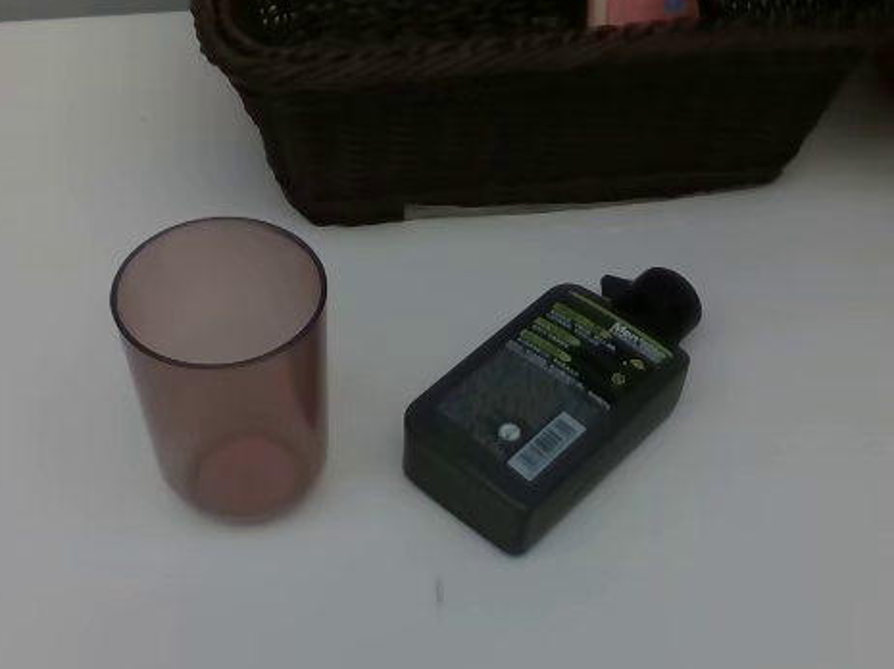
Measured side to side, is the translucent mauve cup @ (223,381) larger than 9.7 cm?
No.

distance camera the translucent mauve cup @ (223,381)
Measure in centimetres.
Approximately 36.2 cm.

